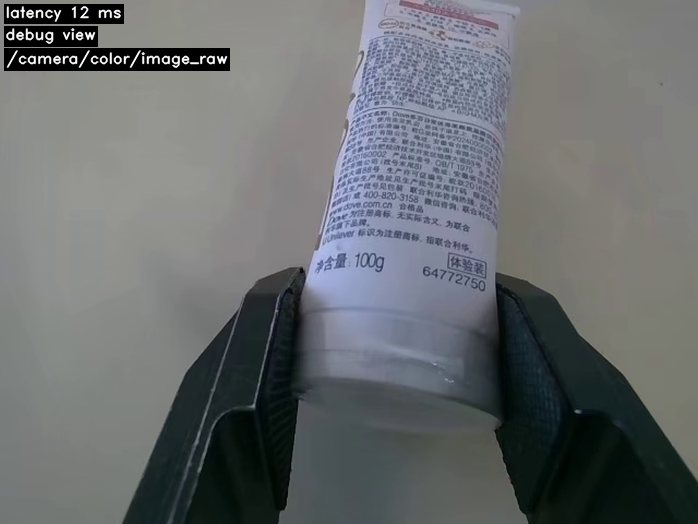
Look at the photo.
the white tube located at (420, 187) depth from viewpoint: 8.7 cm
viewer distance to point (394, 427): 8.4 cm
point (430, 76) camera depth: 10.5 cm
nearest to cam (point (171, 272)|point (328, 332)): point (328, 332)
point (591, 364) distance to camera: 6.2 cm
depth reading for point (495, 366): 7.4 cm
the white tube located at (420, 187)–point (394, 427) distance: 4.8 cm
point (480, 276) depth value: 7.9 cm
